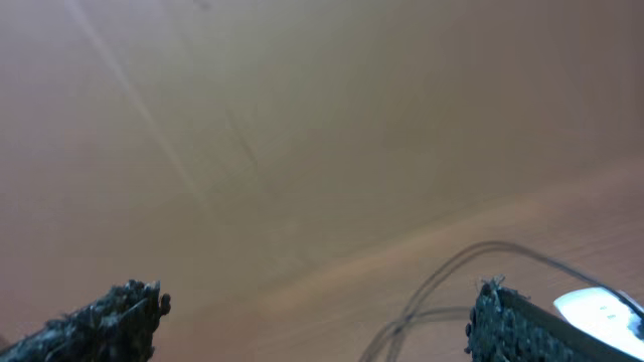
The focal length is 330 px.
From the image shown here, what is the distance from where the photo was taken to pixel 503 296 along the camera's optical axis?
8.2 cm

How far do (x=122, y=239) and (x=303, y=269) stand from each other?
1.269 feet

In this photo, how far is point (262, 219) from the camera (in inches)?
25.24

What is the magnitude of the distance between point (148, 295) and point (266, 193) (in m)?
0.531

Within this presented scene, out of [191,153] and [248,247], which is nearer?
[191,153]

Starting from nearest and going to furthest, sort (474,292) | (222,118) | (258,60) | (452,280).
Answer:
(474,292) → (452,280) → (258,60) → (222,118)

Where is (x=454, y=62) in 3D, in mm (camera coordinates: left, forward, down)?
(-211, 505, -182)

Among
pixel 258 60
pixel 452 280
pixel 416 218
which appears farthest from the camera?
pixel 416 218

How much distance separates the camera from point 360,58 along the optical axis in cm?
51.2

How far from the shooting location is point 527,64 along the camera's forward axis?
1.641 feet

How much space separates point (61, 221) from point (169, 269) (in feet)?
0.793

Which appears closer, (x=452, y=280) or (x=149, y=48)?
(x=452, y=280)

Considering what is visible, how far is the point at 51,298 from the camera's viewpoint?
2.507 ft

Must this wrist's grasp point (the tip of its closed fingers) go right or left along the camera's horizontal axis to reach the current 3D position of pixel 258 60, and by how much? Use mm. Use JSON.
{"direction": "left", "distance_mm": 98}

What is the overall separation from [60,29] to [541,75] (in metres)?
0.779

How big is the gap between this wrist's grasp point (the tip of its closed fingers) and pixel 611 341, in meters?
0.324

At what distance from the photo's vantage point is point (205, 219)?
2.130ft

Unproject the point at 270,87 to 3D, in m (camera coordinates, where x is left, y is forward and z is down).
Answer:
(0.081, 0.540, -0.152)

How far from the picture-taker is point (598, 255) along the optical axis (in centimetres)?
40.5

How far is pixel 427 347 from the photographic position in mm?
408

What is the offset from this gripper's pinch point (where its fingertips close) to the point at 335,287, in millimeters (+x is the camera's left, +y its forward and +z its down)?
(-30, 496, 160)

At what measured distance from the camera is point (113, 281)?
72.8cm

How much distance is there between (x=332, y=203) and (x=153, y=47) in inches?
15.95

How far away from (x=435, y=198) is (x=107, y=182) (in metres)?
0.629

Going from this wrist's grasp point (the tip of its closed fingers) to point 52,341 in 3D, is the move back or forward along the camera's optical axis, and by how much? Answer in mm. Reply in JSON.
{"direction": "back", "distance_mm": 35}

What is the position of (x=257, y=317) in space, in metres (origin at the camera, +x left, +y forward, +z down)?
(0.118, 0.623, 0.264)
